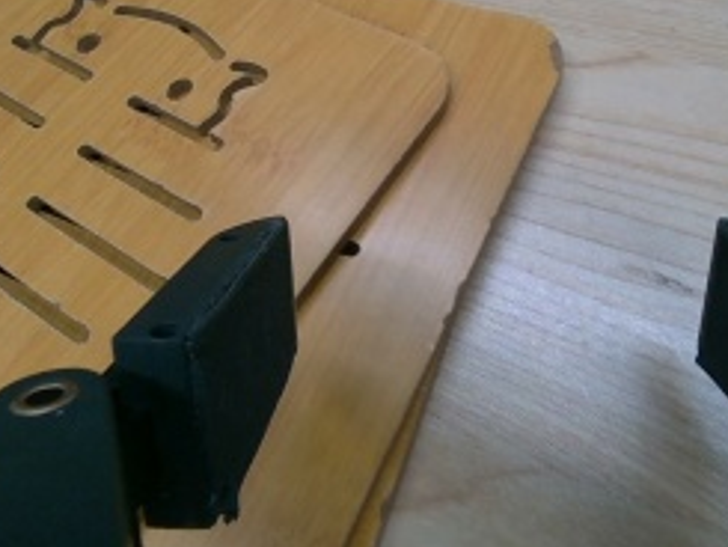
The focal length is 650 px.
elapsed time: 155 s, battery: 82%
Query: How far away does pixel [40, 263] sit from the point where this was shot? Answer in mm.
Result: 141
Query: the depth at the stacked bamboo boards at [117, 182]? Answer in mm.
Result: 146
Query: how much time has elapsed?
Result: 155 seconds have elapsed.
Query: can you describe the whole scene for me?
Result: a couple of thin wooden boards lie overlapped on a pale wood-grain surface, and the top one has long slots and a cute animal face cut into it. dark gripper fingers poke into view on the left and right.
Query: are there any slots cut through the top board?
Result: yes, several slots
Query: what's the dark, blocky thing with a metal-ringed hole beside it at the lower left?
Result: it looks like one of the gripper's fingers.
